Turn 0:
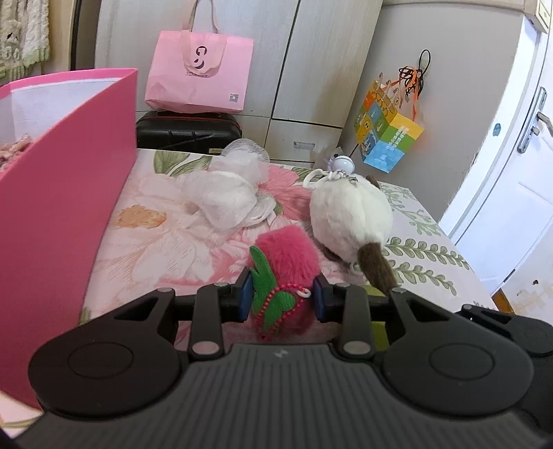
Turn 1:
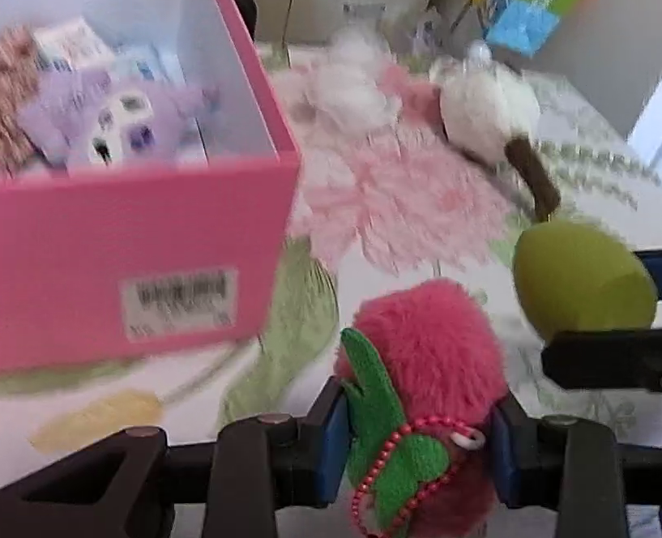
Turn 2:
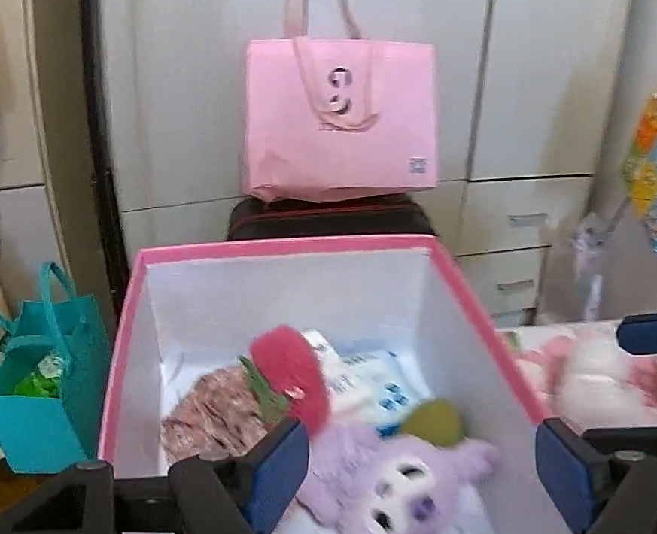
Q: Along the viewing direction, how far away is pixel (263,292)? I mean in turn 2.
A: Roughly 38.8 centimetres
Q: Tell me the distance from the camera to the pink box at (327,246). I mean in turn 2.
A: Roughly 37.9 centimetres
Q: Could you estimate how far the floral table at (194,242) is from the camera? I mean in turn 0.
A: Roughly 20.1 centimetres
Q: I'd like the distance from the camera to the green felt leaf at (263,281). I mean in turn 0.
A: Roughly 12.9 centimetres
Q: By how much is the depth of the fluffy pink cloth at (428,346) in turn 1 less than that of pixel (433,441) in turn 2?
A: 18.1 centimetres
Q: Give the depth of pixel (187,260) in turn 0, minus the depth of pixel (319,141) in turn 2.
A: -70.6 centimetres
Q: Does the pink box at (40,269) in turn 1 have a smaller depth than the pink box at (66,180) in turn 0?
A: No
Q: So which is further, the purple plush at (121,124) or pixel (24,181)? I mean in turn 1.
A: The purple plush at (121,124)
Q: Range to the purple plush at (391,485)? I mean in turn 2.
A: Roughly 28.5 centimetres
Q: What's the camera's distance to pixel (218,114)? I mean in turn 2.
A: Roughly 96.0 centimetres
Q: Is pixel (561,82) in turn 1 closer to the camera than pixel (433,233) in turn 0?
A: No
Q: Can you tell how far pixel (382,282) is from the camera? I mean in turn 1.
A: Roughly 33.9 centimetres
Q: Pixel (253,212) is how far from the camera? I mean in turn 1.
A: Roughly 22.3 centimetres
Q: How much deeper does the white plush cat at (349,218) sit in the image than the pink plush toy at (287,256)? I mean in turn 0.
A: Roughly 6.0 centimetres
